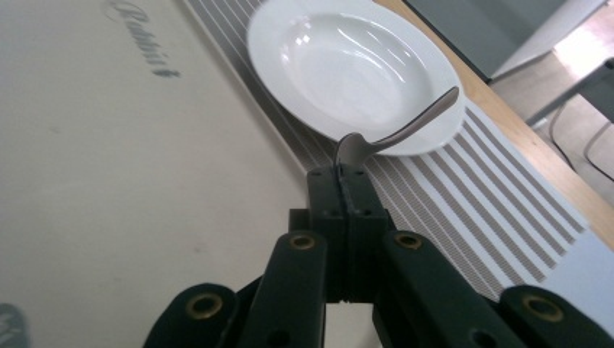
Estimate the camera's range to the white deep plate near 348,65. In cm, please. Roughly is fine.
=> 31 cm.
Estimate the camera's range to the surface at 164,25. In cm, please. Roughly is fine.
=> 28 cm.
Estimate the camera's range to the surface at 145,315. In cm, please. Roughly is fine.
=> 17 cm.
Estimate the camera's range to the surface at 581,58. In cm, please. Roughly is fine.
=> 239 cm.
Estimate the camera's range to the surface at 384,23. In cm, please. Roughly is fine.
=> 33 cm.
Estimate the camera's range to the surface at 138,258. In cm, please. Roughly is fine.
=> 18 cm.
